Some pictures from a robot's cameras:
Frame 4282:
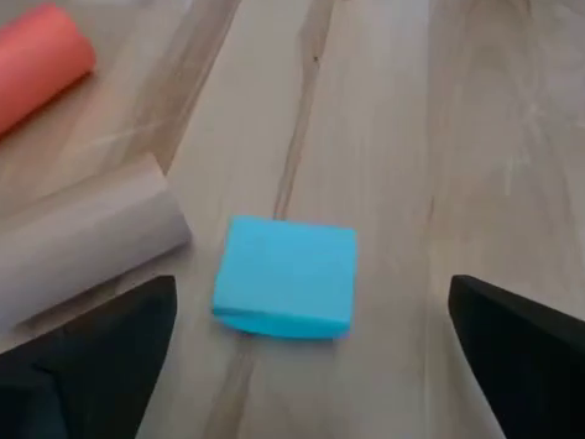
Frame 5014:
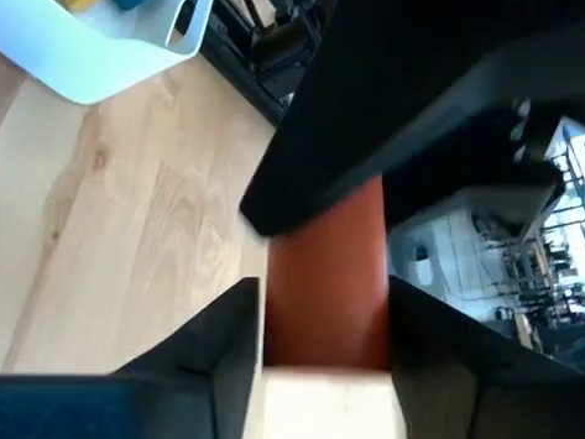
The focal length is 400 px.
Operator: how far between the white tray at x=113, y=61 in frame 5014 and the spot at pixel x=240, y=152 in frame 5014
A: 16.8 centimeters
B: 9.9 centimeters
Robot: A: 16.8 centimeters
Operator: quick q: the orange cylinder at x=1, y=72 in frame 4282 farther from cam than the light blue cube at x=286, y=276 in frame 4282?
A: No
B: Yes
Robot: B: Yes
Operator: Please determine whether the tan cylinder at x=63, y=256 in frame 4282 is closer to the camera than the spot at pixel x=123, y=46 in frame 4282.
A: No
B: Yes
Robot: B: Yes
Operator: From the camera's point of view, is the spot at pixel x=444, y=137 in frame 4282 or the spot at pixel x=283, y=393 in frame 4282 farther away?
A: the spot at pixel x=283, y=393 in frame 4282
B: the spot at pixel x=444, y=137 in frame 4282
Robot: B: the spot at pixel x=444, y=137 in frame 4282
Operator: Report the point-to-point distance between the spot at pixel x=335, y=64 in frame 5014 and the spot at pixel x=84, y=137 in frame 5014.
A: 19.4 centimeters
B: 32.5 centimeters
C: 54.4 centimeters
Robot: A: 19.4 centimeters
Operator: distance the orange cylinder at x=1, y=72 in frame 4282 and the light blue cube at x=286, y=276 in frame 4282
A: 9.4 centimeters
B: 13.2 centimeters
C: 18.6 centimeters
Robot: B: 13.2 centimeters
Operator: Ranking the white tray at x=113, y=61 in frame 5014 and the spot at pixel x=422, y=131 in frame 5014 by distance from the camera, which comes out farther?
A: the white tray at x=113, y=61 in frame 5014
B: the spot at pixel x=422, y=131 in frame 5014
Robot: A: the white tray at x=113, y=61 in frame 5014
